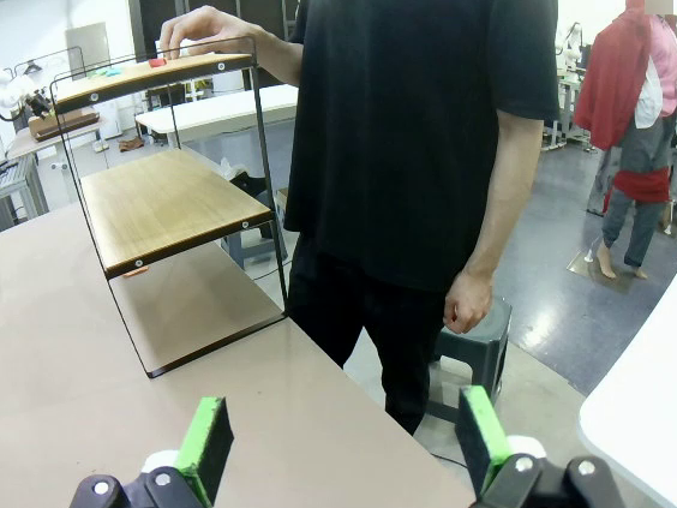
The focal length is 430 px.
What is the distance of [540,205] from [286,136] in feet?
8.007

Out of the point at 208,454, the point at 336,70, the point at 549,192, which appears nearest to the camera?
the point at 208,454

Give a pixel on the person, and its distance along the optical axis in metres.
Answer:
[423, 123], 0.538 metres

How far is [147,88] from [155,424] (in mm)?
356

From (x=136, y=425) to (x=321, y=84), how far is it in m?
0.540

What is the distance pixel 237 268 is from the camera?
27.69 inches

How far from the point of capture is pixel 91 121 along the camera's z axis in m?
2.019

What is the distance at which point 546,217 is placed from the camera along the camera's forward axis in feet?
8.898

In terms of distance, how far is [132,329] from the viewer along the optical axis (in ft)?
1.884

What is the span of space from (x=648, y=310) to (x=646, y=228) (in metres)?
0.425

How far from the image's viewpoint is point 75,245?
0.817 metres

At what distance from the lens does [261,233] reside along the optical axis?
263.8cm

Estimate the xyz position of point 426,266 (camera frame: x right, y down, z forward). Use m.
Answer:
(0.131, 0.017, 0.635)

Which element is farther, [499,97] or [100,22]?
[100,22]

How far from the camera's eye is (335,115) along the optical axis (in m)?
0.615

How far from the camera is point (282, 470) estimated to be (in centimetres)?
38.0

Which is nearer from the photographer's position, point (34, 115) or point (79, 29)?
point (34, 115)

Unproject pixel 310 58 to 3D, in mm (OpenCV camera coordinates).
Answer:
(-42, -305, 627)
